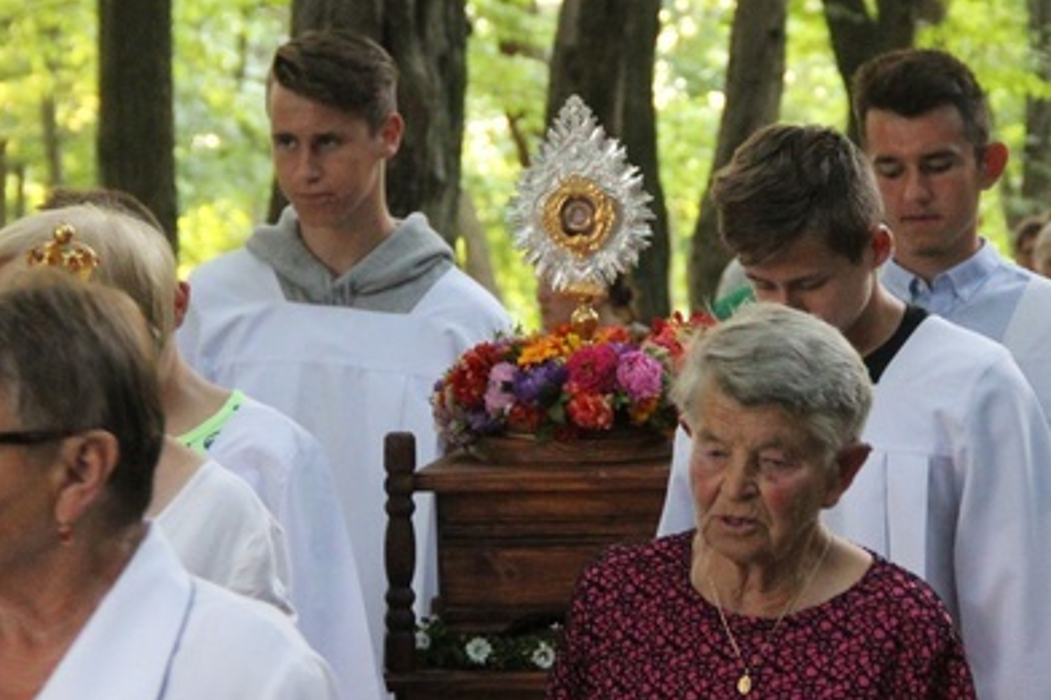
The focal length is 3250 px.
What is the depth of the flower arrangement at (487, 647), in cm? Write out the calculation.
Edge pixels: (416, 640), (558, 648)
Physical size ≈ 29.6 cm
Size in the image = √((558 − 416)² + (648 − 640)²) = 142 px
Distance from the camera = focal length × physical size ÷ size in the image = 3250 × 29.6 ÷ 142 = 677.5 cm
